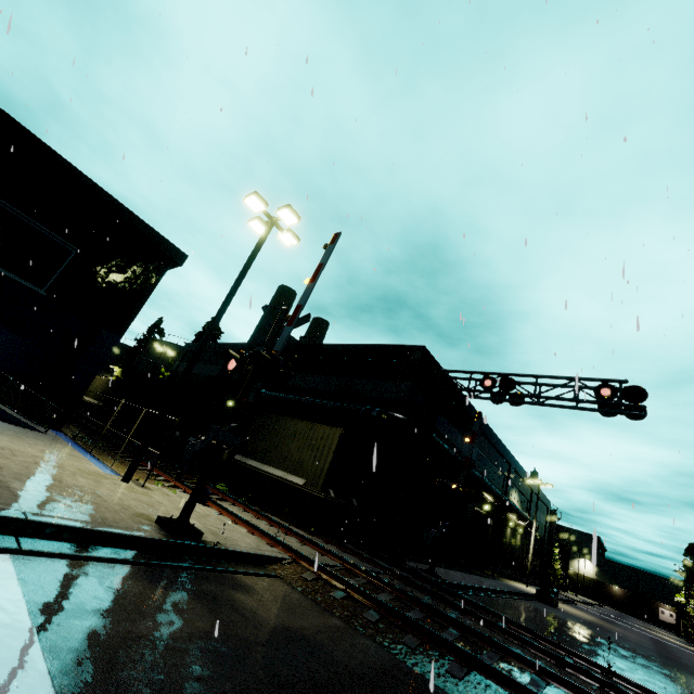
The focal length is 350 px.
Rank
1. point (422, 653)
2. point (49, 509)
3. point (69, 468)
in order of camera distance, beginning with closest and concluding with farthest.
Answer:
point (49, 509) < point (422, 653) < point (69, 468)

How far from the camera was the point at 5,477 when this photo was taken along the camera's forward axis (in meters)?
5.95

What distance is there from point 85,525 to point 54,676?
292cm

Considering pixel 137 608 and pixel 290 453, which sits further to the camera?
pixel 290 453

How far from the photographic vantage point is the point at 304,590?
22.0 ft

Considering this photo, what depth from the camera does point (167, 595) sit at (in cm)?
459

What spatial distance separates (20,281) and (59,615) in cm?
1754

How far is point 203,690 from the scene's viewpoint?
310cm

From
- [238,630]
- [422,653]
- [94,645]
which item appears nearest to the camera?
[94,645]

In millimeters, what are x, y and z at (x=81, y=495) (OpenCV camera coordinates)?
(-5089, 2841, 6660)

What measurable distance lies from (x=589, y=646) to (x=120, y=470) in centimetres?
1926

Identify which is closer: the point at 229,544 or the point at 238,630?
the point at 238,630

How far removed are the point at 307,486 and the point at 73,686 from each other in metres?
12.1

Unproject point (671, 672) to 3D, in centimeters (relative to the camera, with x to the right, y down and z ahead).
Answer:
(1446, 1451, 1545)

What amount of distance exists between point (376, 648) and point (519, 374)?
1223cm

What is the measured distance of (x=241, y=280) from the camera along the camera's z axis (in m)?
12.0

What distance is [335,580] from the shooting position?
7309mm

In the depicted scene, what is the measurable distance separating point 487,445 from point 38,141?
3414 cm

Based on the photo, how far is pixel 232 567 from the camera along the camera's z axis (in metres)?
6.49

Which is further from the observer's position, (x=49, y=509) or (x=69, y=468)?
(x=69, y=468)

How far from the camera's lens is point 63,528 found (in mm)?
4805

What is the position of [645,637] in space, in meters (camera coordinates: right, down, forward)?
(27.68, 26.88, 32.16)

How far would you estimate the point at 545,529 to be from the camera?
48.2 meters
